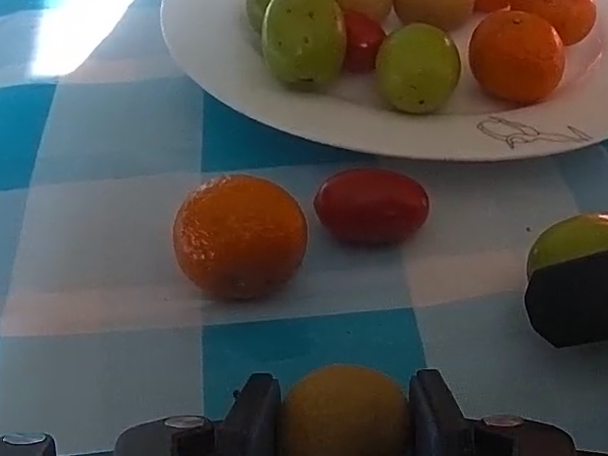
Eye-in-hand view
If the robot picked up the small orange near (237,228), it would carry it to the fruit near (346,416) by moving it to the right in the frame.
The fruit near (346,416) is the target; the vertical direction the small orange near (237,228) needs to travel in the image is down.
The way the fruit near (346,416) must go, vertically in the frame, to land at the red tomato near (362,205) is up.
